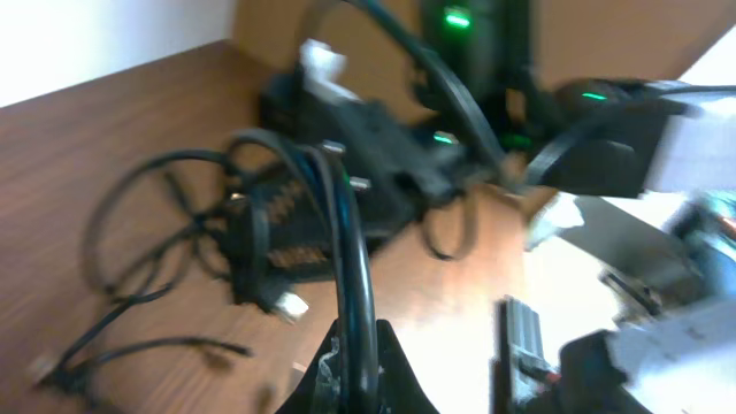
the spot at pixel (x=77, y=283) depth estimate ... 37 cm
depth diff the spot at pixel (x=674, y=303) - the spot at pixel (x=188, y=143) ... 177 cm
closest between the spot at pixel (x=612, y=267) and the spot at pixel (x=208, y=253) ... the spot at pixel (x=208, y=253)
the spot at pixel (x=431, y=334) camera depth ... 50 cm
